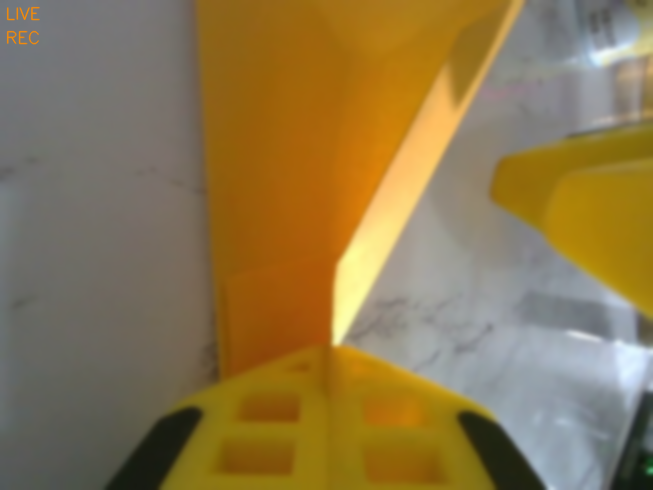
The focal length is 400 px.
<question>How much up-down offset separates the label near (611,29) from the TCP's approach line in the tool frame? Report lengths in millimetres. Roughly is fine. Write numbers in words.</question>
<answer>Up: sixty-eight millimetres</answer>
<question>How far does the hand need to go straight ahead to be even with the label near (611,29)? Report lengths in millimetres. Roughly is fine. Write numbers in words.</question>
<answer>One hundred seventy-three millimetres</answer>
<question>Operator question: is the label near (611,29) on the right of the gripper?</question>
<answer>Yep</answer>
